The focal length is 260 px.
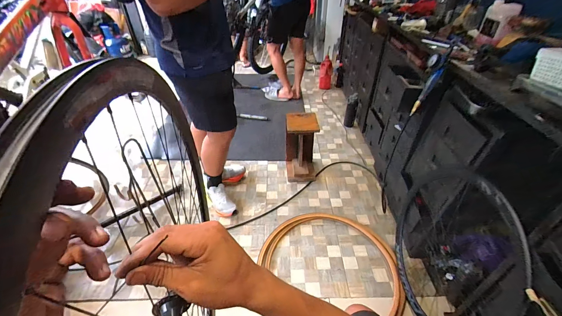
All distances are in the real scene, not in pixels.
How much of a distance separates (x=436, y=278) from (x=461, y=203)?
415 millimetres

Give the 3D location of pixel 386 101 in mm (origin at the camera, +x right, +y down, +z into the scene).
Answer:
(691, -372, 1726)

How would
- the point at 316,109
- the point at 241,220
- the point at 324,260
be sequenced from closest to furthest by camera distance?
the point at 324,260, the point at 241,220, the point at 316,109

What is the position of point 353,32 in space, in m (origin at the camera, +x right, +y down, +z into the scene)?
(0.688, -1.183, 2.487)

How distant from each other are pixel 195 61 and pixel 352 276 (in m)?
1.19

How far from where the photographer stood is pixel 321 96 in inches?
108.33

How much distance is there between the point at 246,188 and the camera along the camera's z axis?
169.0cm

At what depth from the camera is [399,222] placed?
4.378ft

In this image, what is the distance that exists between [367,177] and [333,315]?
1.53 metres

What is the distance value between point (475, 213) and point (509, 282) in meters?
0.31

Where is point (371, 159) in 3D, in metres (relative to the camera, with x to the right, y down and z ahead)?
(0.687, 0.010, 2.000)

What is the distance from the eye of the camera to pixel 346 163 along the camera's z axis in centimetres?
189.8

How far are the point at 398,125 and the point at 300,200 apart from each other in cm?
71.5

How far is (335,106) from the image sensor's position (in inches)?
100.66

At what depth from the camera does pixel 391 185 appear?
145.8 cm

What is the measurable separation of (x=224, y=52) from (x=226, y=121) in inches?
11.97

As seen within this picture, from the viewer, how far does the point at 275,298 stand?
11.44 inches

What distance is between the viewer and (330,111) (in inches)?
97.56

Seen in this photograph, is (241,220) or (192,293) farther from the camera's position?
(241,220)

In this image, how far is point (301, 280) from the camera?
48.66 inches

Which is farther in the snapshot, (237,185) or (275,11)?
(275,11)

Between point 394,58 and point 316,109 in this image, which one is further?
point 316,109

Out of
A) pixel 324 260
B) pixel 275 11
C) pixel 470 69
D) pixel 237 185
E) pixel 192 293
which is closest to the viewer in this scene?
pixel 192 293
